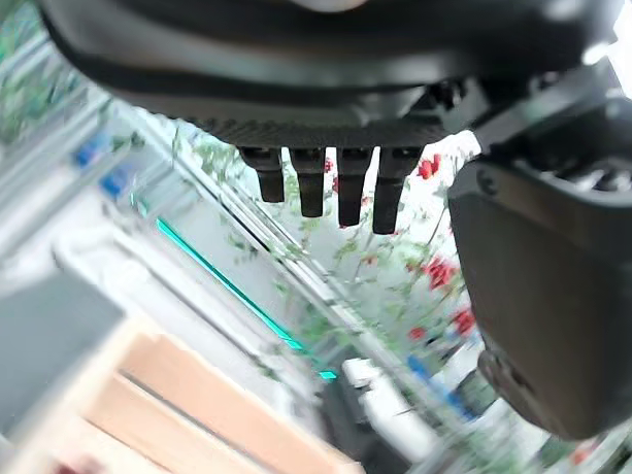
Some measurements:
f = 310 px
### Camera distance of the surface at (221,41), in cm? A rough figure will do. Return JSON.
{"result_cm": 5}

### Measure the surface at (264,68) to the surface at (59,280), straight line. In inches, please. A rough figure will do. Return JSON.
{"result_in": 25}

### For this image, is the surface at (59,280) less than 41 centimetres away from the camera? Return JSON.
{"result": false}

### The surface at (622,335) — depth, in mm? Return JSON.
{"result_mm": 58}

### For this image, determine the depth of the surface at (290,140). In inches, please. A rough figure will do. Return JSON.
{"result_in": 3}

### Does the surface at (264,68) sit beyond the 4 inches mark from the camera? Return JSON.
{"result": false}

